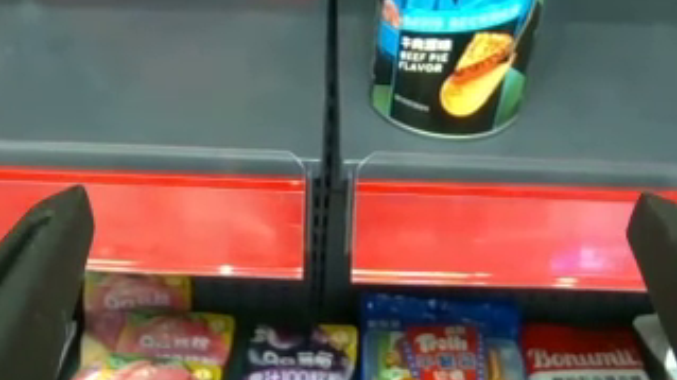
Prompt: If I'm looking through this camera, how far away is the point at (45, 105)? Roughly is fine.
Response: 29 cm

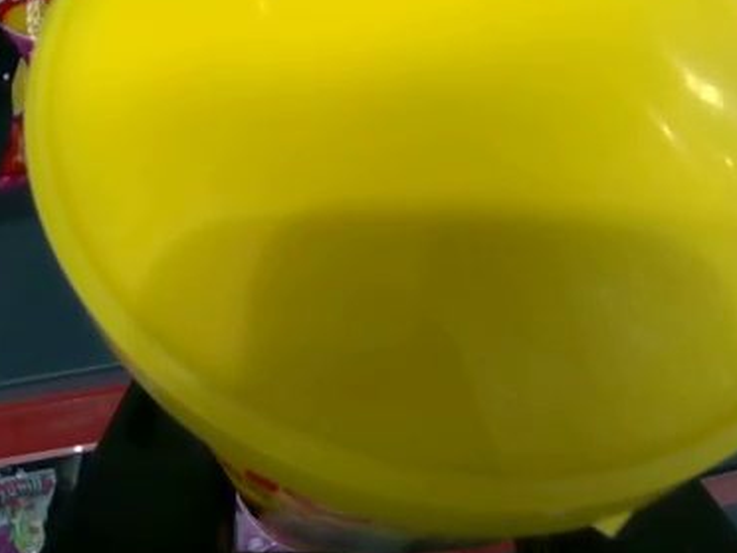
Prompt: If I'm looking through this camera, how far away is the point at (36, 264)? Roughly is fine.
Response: 40 cm

